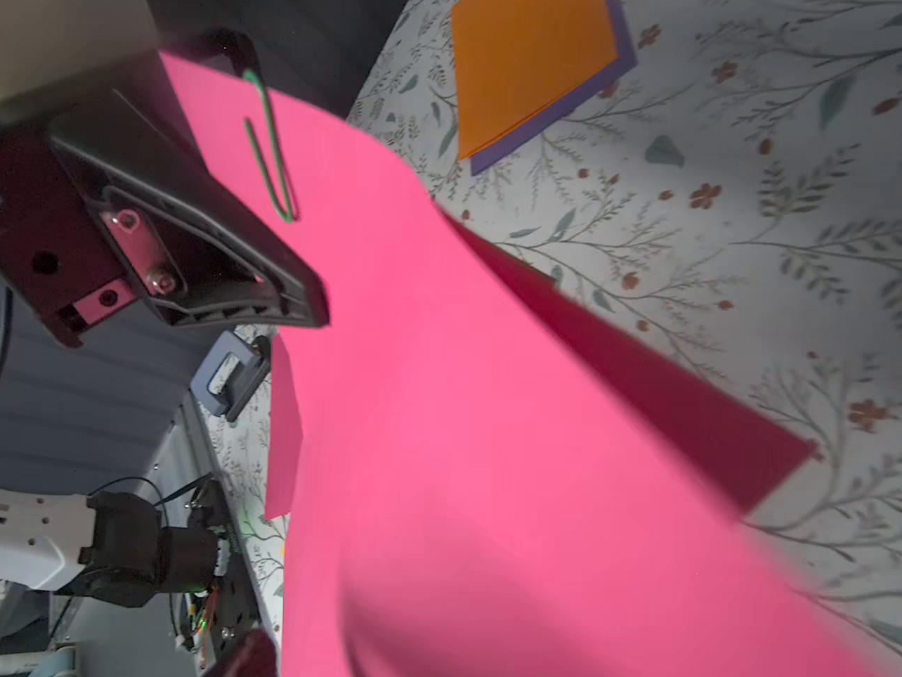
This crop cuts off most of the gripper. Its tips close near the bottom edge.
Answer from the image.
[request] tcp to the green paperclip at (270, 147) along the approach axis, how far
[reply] ~2.2 inches
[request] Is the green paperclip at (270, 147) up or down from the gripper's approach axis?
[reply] up
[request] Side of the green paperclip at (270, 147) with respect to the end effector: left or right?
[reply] left
